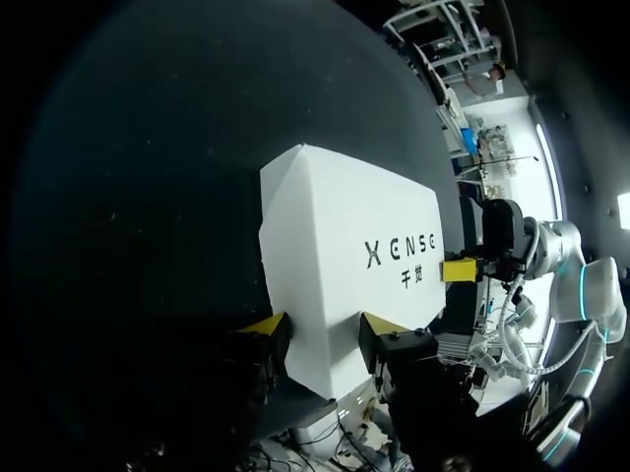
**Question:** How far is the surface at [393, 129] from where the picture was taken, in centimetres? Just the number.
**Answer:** 25.4

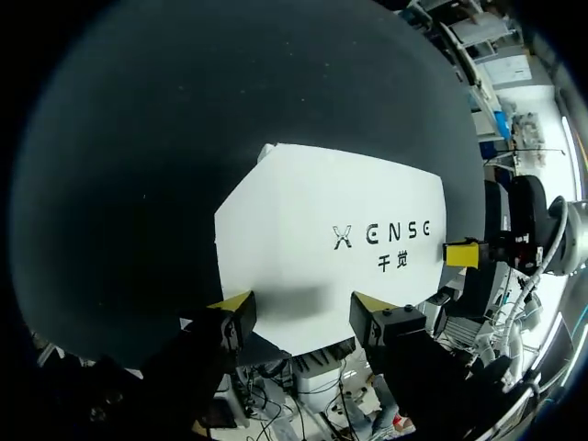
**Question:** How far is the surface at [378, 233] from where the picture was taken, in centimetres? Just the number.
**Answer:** 15.6

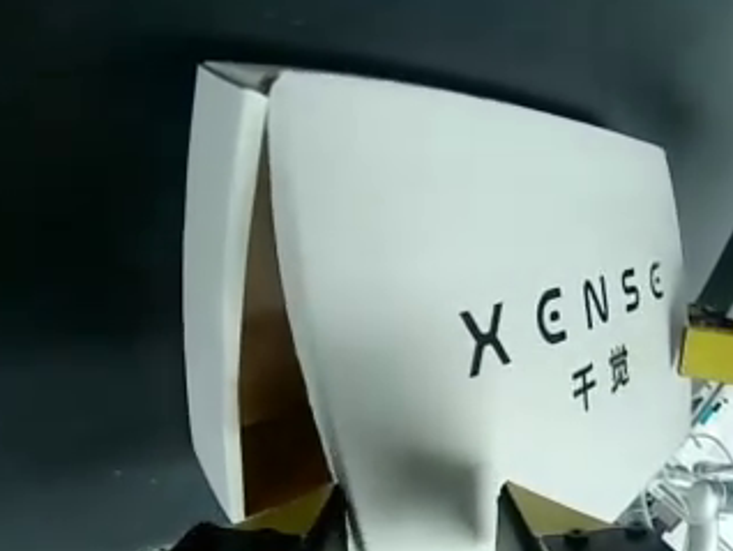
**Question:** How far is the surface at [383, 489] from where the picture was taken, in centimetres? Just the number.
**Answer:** 9.6

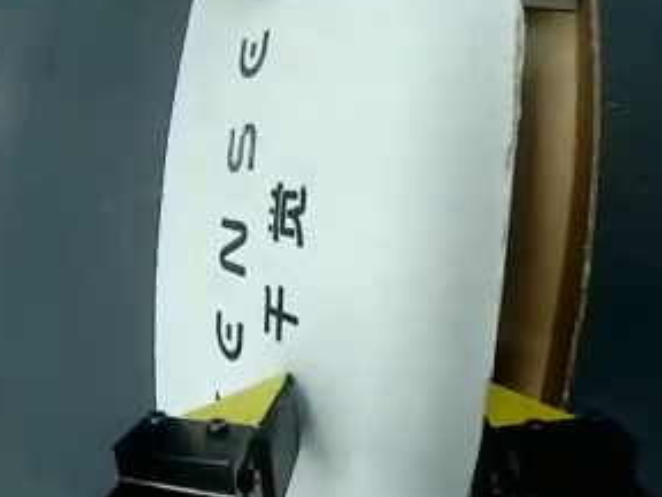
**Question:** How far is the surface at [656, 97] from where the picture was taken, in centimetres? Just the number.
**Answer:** 13.1

